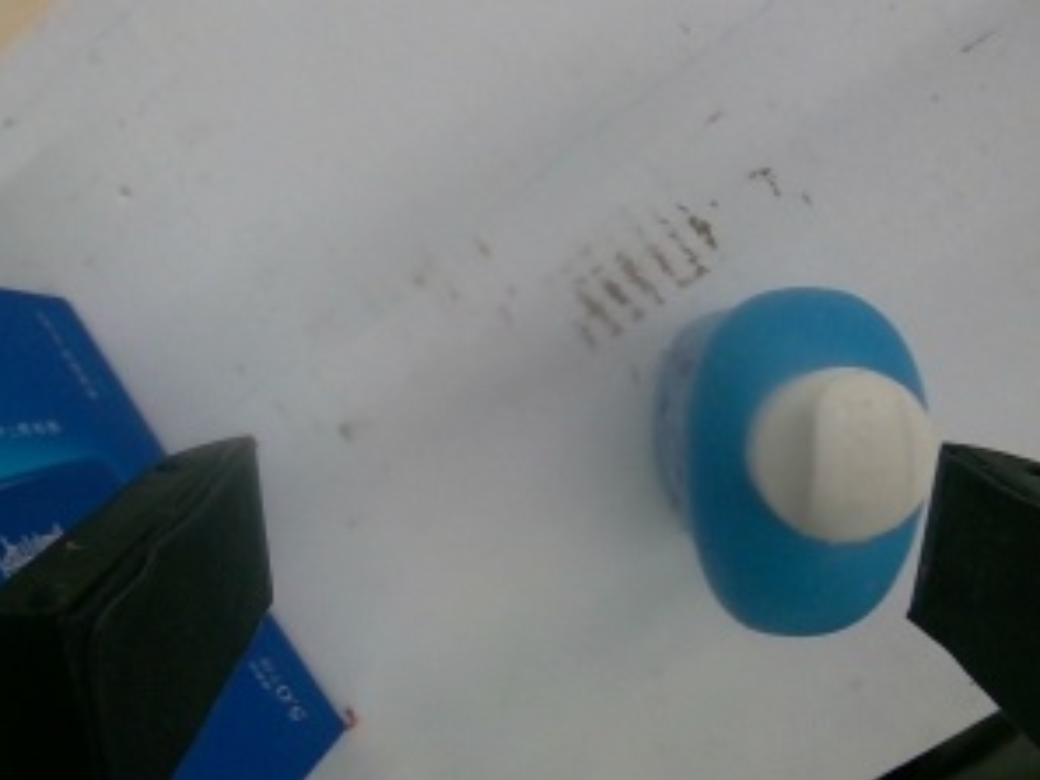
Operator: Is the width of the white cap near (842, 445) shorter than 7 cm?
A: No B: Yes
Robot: B
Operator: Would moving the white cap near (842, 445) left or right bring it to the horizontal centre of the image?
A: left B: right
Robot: A
